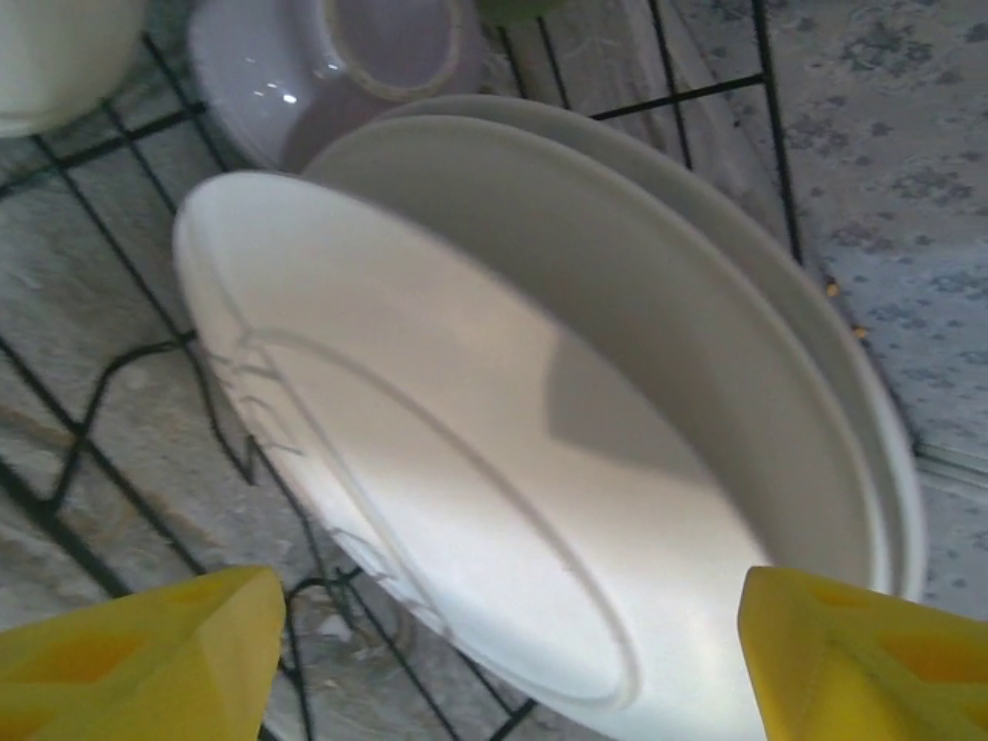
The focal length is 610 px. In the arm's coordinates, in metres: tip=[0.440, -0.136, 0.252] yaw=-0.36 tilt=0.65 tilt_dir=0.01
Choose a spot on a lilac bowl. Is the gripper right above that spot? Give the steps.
Lilac bowl: at (294, 73)
Spot straight below the gripper: (279, 406)
Offset right in the image: about 0.019 m
Offset up in the image: about 0.108 m
Image right, in the arm's axes = (cos(yaw), sin(yaw)) = (cos(-0.36), sin(-0.36)) = (0.936, -0.352)
Image up, in the arm's axes = (-sin(yaw), cos(yaw)) = (0.352, 0.936)
Move = offset right * image right + offset up * image up = 0.019 * (0.936, -0.352) + 0.108 * (0.352, 0.936) = (0.056, 0.094) m
Goal = tip + move = (0.440, -0.136) + (0.056, 0.094) = (0.496, -0.042) m
Length of the move = sqrt(0.056^2 + 0.094^2) = 0.109 m
Lined up (within 0.02 m)? 0.109 >= 0.02, so no
